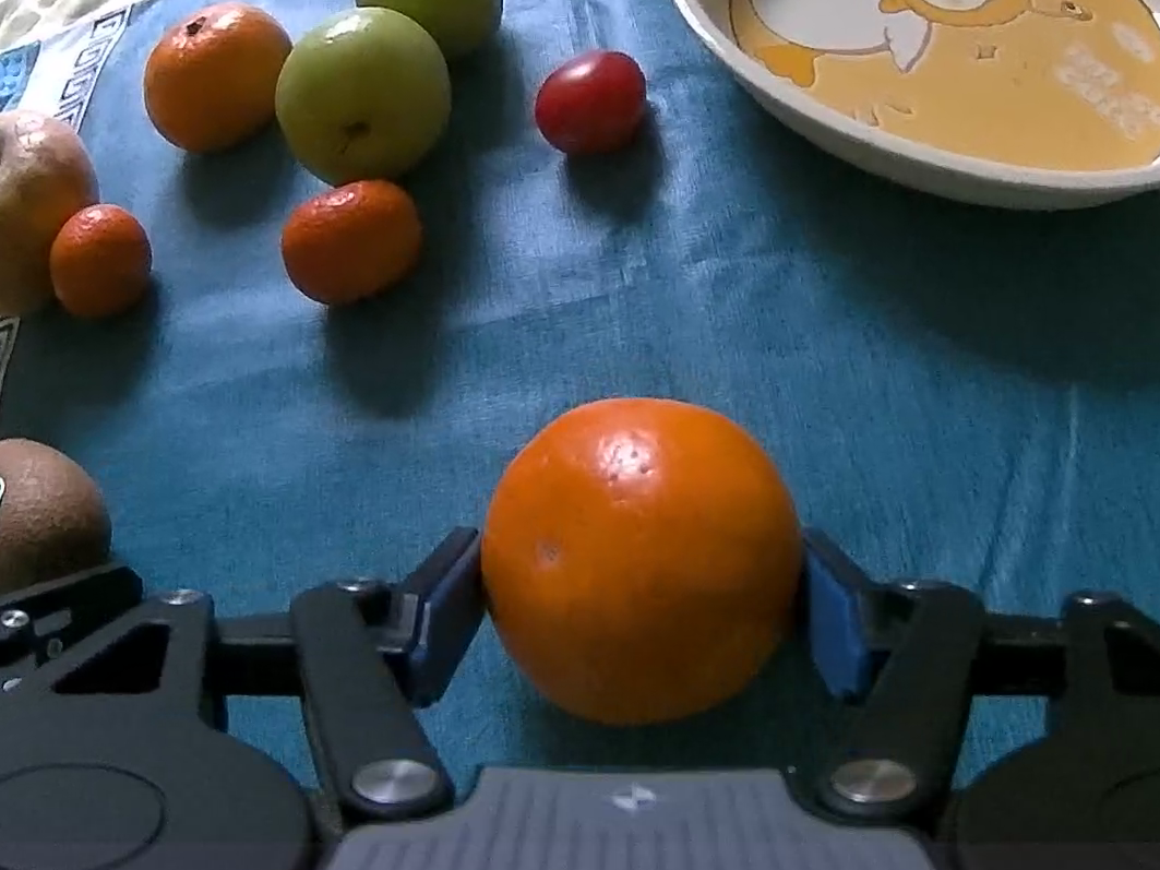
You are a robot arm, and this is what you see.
> Of the two objects the cherry tomato @ (593,102) and the large orange @ (641,550), which is shorter lengthwise in real life?
The cherry tomato
> To get to the mandarin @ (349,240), which way along the depth axis does the large orange @ (641,550) move, closer to the camera or farther from it?
Farther
> Looking at the cherry tomato @ (593,102), would the large orange @ (641,550) have to come closer to the camera or go farther from it to end up there?
Farther
> To get to the large orange @ (641,550) in this view, which way must the bowl @ (1011,58) slide, left or right?
Left
